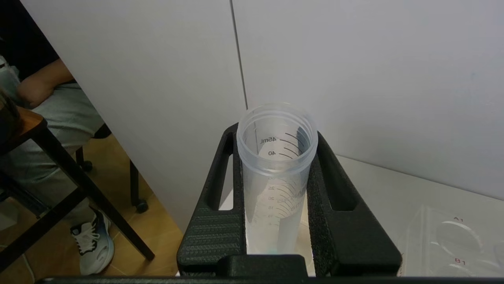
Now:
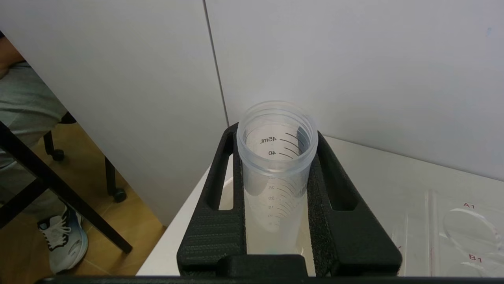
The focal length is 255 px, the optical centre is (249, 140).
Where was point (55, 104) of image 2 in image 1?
[90, 120]
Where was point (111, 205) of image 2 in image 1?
[134, 215]
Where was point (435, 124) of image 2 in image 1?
[435, 147]
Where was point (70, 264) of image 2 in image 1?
[98, 268]
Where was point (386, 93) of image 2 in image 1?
[390, 119]
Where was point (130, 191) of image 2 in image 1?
[152, 201]
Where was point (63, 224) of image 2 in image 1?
[93, 230]
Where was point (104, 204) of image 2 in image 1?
[127, 214]
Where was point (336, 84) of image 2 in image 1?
[346, 111]
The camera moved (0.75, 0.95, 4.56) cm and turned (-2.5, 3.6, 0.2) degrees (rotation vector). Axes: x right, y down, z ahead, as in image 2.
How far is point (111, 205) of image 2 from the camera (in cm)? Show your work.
In image 1: (134, 215)
Lens distortion: small
Corrected for the turn = (134, 215) rotated by (2.5, -3.6, -0.2) degrees = (116, 206)
Shift in x = 116 - 111 = 5 px, too small to triangulate
Estimated depth ~ 122.3 cm
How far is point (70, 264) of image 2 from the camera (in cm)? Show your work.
In image 1: (98, 268)
Lens distortion: small
Corrected for the turn = (98, 268) rotated by (2.5, -3.6, -0.2) degrees = (79, 260)
Shift in x = 79 - 70 = 9 px, too small to triangulate
Estimated depth ~ 97.2 cm
